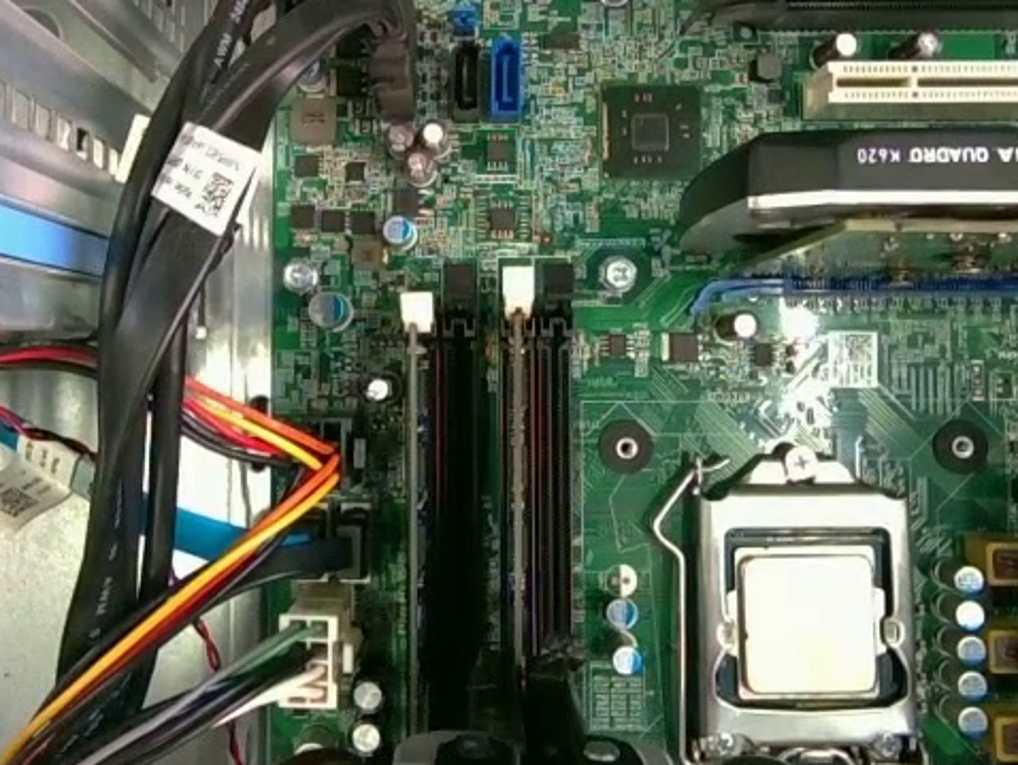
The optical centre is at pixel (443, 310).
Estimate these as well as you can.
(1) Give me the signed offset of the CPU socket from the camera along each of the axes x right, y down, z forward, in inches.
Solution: (3.0, 3.0, 7.1)
